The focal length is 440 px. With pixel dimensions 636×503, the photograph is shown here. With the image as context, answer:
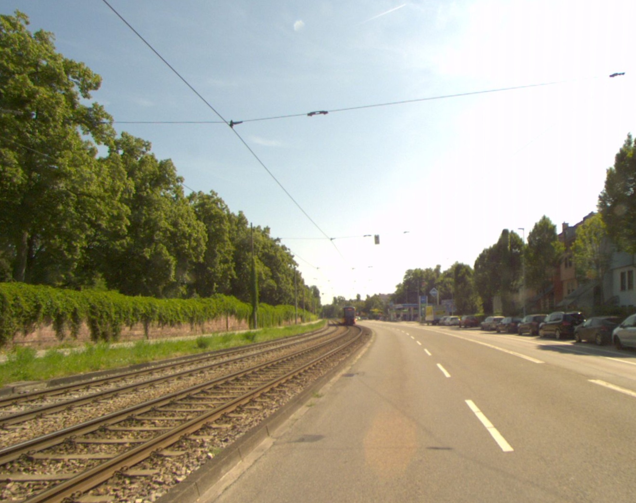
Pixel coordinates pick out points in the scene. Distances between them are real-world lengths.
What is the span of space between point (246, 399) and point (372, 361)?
7.40 meters

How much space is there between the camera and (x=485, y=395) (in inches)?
315

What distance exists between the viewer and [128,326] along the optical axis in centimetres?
2835

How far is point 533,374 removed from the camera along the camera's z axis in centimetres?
1025

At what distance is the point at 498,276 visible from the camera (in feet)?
165

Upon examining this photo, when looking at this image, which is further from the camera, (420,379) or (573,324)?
(573,324)

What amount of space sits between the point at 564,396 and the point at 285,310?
62.3m

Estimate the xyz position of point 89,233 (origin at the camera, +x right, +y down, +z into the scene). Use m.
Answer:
(-15.46, -0.88, 35.15)

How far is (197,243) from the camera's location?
38018 millimetres

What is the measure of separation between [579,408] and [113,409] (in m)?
8.52

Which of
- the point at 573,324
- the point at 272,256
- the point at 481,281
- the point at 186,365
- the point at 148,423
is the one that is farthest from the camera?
the point at 272,256

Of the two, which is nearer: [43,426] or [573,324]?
[43,426]

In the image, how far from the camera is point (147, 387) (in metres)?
10.8

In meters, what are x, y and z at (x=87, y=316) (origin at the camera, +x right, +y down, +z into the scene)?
(-11.37, 3.54, 24.79)

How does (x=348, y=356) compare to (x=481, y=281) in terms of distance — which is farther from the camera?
(x=481, y=281)

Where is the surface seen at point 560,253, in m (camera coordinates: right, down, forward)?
(23.27, 0.06, 38.55)

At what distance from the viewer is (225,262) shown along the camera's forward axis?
60.9m

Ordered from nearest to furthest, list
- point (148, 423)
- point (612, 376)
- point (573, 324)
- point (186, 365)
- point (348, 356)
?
point (148, 423) < point (612, 376) < point (186, 365) < point (348, 356) < point (573, 324)

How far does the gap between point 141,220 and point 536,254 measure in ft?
113

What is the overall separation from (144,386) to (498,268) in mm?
47216

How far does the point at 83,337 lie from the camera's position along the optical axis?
24633 millimetres

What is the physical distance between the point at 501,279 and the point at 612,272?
18941mm

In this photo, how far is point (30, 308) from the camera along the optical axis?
20.9m
